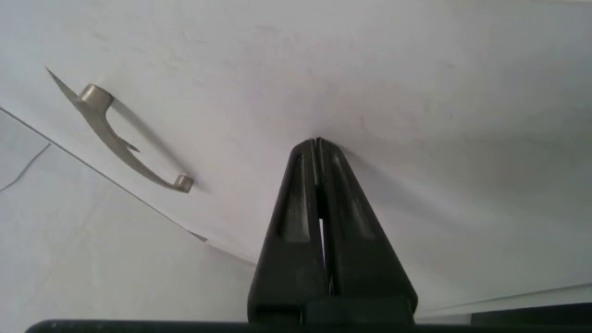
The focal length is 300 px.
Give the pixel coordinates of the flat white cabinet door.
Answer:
(415,83)

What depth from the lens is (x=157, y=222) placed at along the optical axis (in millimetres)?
879

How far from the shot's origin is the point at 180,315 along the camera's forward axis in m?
0.756

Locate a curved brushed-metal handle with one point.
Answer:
(129, 146)
